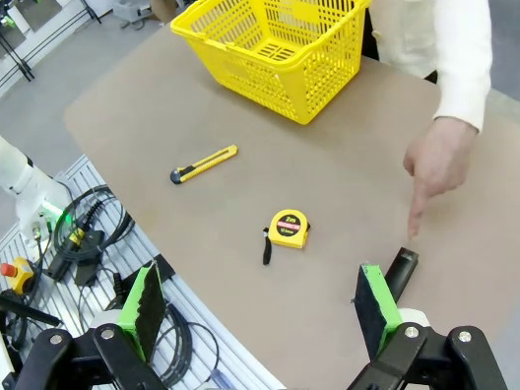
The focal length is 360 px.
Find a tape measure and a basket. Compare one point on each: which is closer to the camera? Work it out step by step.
Tape measure: pixel (289, 227), depth: about 54.6 cm
Basket: pixel (276, 35), depth: about 85.4 cm
Compare the depths: 54.6 < 85.4
Closer: tape measure
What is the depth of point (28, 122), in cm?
297.9
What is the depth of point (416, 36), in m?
0.679
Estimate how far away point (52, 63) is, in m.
3.621
